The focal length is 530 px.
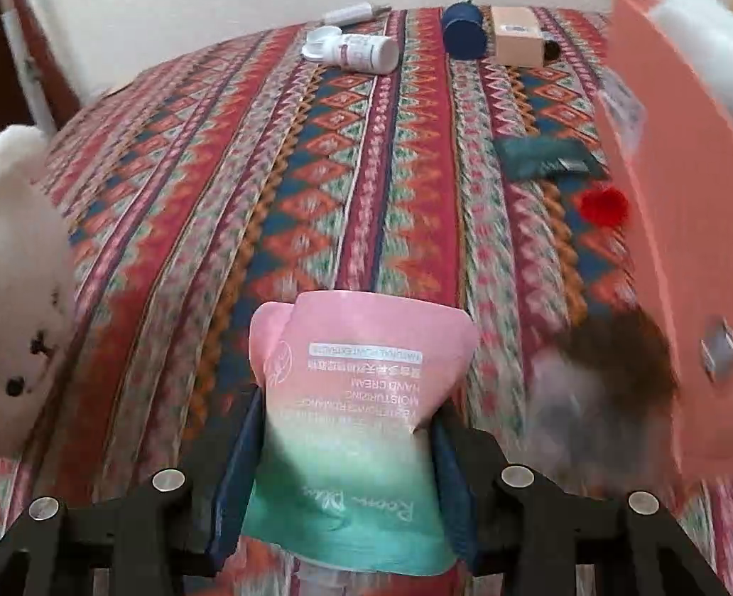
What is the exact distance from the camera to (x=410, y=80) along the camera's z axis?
411 millimetres

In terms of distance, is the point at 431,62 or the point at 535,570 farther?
the point at 431,62

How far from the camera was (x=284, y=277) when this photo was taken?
29.2cm

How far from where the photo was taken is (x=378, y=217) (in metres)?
0.310

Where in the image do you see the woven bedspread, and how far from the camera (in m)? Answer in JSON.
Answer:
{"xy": [296, 173], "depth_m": 0.353}

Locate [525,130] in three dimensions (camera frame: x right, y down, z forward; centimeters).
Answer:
(11.8, -12.4, 34.1)

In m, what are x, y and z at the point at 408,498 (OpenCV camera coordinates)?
(0.008, 0.037, 0.087)

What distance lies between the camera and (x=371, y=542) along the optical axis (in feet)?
0.283

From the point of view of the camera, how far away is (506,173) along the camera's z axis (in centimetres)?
31.4

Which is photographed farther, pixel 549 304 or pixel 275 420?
pixel 549 304

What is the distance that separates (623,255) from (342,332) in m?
0.218

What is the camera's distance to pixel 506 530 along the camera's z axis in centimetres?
6.6

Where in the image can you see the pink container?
(708, 258)

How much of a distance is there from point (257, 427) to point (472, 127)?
317 mm

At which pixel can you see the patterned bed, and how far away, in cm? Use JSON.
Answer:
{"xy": [353, 158], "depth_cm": 35.2}

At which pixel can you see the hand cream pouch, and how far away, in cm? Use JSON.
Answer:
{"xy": [356, 429], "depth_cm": 9.1}

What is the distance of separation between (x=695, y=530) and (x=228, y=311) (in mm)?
271

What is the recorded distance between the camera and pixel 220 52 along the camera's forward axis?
54.5 cm

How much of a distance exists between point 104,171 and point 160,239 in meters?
0.152

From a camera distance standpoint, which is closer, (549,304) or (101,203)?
(549,304)

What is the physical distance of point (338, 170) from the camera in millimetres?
346
